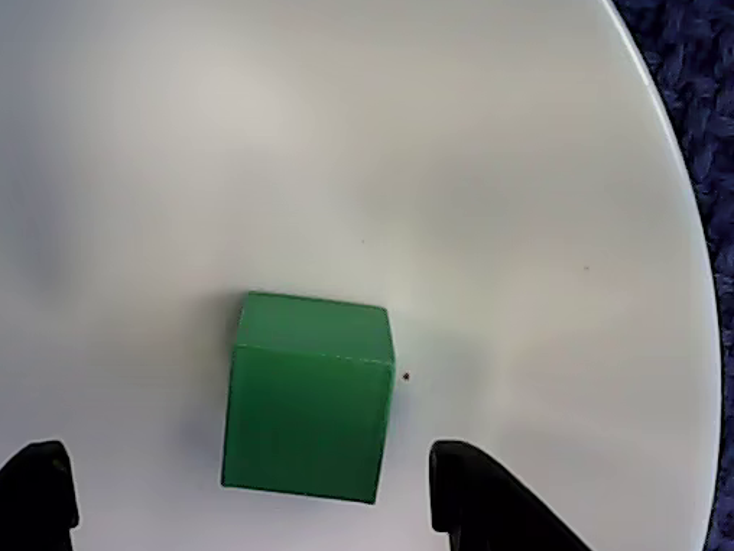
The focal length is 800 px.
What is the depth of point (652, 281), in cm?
10.9
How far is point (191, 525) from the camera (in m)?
0.12
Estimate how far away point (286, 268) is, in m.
0.11
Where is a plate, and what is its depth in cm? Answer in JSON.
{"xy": [64, 156], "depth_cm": 10.5}
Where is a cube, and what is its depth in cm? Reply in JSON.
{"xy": [311, 370], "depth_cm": 9.6}
